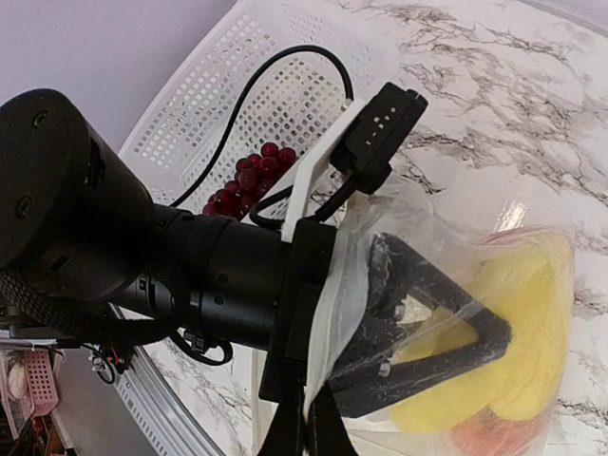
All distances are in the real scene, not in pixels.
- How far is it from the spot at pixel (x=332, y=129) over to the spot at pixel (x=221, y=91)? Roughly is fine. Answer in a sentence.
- The spot at pixel (x=332, y=129) and the spot at pixel (x=221, y=91) sit about 350 mm from each other.
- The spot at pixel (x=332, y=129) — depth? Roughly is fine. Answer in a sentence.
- The range from the camera to the spot at pixel (x=332, y=129) is 136 mm.
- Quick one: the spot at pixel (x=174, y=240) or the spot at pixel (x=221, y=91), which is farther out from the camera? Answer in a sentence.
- Looking at the spot at pixel (x=221, y=91) and the spot at pixel (x=174, y=240), the one further back is the spot at pixel (x=221, y=91).
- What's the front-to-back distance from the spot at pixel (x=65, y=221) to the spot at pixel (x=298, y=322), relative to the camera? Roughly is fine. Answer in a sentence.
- The spot at pixel (x=298, y=322) is more remote from the camera than the spot at pixel (x=65, y=221) by 38 mm.
